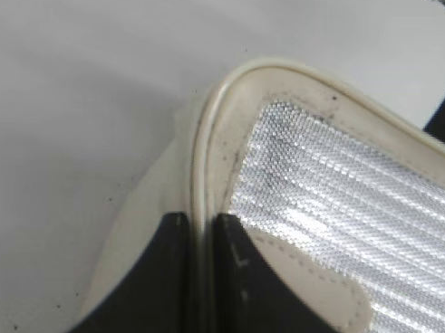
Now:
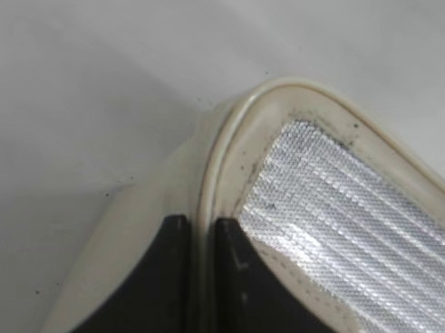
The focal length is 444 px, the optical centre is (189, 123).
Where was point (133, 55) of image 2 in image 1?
[119, 66]
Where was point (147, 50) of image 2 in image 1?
[132, 58]
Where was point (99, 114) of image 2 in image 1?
[94, 130]
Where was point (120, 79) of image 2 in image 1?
[110, 91]
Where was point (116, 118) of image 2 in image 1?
[112, 131]
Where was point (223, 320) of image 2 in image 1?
on the gripper
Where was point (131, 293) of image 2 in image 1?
on the gripper
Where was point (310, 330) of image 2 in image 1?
on the gripper
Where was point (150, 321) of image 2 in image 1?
on the gripper
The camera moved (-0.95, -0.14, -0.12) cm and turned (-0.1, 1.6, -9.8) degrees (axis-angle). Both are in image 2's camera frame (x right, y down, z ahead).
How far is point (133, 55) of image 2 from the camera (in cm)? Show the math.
In image 1: (119, 66)
Lens distortion: small
With the camera's turn undone = (119, 66) rotated by (0.1, -1.6, 9.8) degrees = (117, 53)
Shift in x = 117 - 133 = -16 px
Pixels from centre = 117 - 189 = -72 px
Depth = (focal length · move right - pixels from centre · move ahead) / shift = (444 · (-0.95) - (-72) · (-0.12)) / (-16) = (-421.8 - 8.64) / (-16) = -430.44 / (-16) = 26.9 cm
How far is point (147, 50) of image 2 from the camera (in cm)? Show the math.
In image 1: (132, 58)
Lens distortion: small
With the camera's turn undone = (132, 58) rotated by (0.1, -1.6, 9.8) degrees = (131, 47)
Shift in x = 131 - 147 = -16 px
Pixels from centre = 131 - 189 = -58 px
Depth = (focal length · move right - pixels from centre · move ahead) / shift = (444 · (-0.95) - (-58) · (-0.12)) / (-16) = (-421.8 - 6.96) / (-16) = -428.76 / (-16) = 26.8 cm
